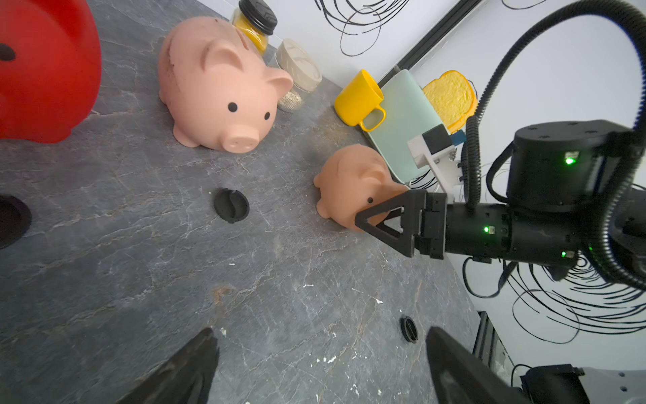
The distance from the fingertips to the peach piggy bank at (355, 182) is 20.5 centimetres.
The forward distance from the fingertips along the tool axis to the pale pink piggy bank at (220, 93) is 14.3 centimetres.
Pointing the fingers straight at the pale pink piggy bank at (220, 93) calls for a shift of 8.3 centimetres left and 8.0 centimetres up.
